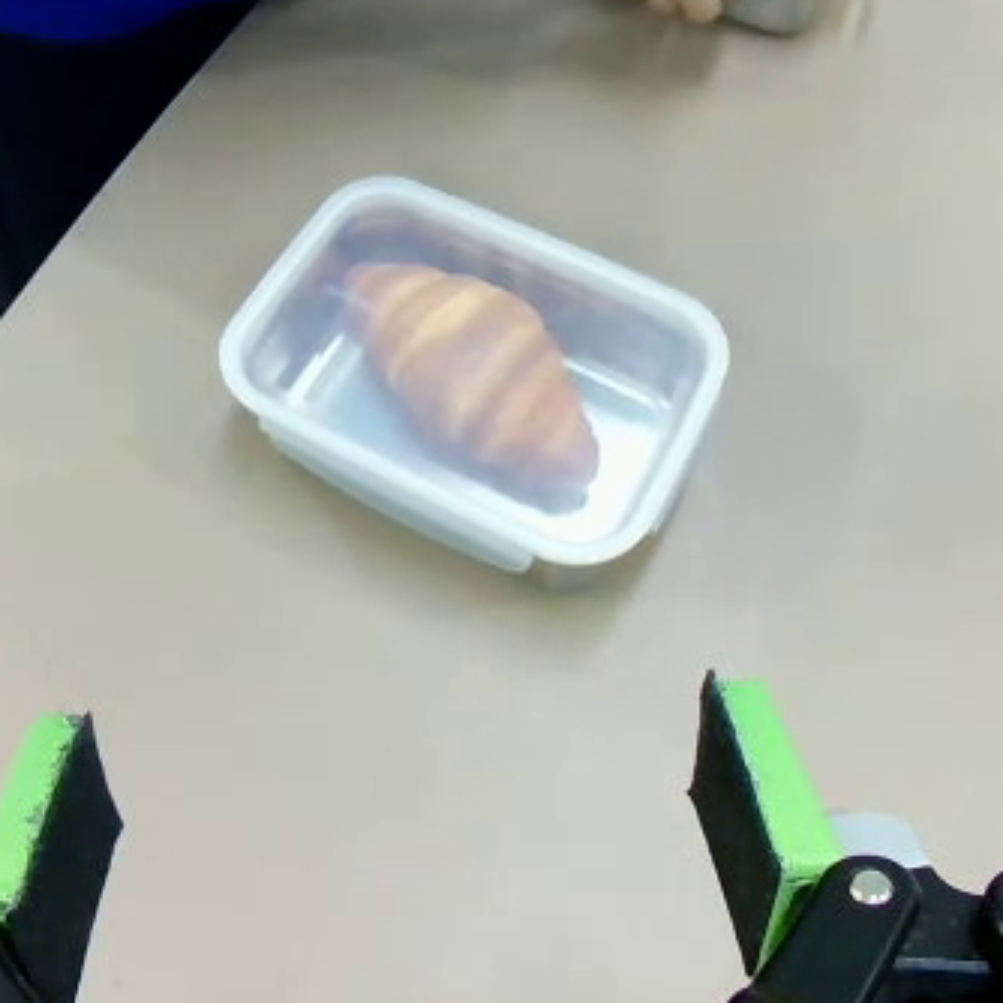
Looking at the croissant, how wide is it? Approximately 69 mm.
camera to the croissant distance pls Approximately 454 mm.
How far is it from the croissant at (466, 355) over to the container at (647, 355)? Approximately 88 mm.
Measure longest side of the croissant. Approximately 121 mm.
